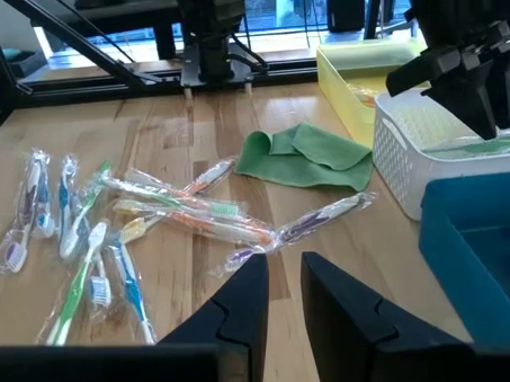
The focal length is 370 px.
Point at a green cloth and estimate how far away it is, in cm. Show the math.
Pixel: (301, 157)
Edges: (244, 143), (372, 169)
Apparent size = √((372 - 244)² + (169 - 143)²) = 131 px
Physical size ≈ 16.6 cm
Distance from the camera = focal length × physical size / apparent size = 370 × 16.6 / 131 = 46.9 cm
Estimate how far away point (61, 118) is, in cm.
59.6
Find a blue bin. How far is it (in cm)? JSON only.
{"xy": [486, 210], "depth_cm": 35.6}
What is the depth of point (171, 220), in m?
0.40
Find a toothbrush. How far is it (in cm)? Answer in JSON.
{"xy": [16, 254], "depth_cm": 36.1}
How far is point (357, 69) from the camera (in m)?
0.67
